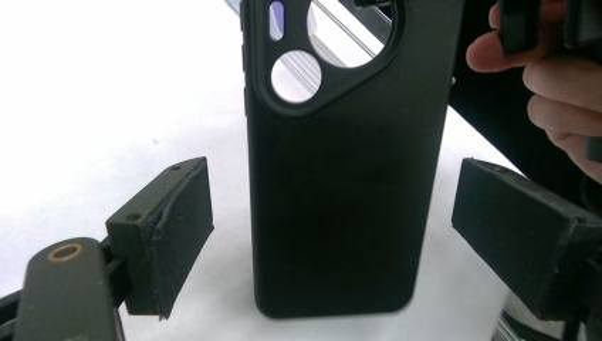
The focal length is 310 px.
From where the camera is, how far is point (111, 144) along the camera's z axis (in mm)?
191

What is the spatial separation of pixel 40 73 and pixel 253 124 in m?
0.18

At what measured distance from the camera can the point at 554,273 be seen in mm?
66

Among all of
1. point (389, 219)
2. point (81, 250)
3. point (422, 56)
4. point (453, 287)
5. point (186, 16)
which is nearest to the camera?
point (81, 250)

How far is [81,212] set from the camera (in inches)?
6.36

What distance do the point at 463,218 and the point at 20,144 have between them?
0.718ft

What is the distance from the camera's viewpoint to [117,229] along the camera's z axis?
0.204 ft

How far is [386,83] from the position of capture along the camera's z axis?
11.3cm

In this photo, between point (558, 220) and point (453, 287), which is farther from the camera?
point (453, 287)

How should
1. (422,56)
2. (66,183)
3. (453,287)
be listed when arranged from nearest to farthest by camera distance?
(422,56) < (66,183) < (453,287)

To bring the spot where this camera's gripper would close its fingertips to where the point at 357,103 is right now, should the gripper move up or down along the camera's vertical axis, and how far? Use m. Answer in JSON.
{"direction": "up", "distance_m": 0.027}

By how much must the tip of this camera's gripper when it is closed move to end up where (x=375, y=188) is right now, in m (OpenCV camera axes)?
(0.021, 0.005, 0.016)

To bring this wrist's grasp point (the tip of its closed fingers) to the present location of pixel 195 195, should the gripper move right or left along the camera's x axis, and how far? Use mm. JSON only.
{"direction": "left", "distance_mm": 39}

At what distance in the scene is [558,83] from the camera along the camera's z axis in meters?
0.13

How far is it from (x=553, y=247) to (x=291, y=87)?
0.889 feet

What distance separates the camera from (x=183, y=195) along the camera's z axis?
0.08 meters

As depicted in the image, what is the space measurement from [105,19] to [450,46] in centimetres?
27.0

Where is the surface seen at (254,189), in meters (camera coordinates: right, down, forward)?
(-0.019, 0.008, 0.125)

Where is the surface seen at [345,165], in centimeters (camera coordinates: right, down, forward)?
(1.8, -0.2, 12.3)

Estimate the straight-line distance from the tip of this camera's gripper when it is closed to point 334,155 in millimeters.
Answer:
13

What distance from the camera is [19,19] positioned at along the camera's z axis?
0.21 m

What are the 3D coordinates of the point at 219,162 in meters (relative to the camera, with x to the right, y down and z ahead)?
(-0.058, -0.006, 0.218)

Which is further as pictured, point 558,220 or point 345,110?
point 345,110

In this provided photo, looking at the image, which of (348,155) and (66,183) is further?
(66,183)

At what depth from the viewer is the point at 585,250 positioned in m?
0.06

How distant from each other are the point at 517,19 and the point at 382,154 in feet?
0.28

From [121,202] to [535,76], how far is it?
0.22 m
